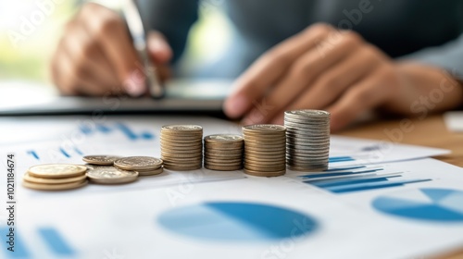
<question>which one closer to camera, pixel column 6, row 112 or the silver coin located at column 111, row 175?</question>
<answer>the silver coin located at column 111, row 175</answer>
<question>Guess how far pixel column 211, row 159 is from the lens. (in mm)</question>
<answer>around 385 millimetres</answer>
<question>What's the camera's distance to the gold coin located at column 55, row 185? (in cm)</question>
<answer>around 34.8 centimetres</answer>
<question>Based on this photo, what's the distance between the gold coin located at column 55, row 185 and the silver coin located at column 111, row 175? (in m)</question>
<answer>around 0.026 metres</answer>
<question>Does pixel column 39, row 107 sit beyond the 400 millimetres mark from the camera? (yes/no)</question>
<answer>yes</answer>
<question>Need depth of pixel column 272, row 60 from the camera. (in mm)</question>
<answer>around 506 millimetres</answer>
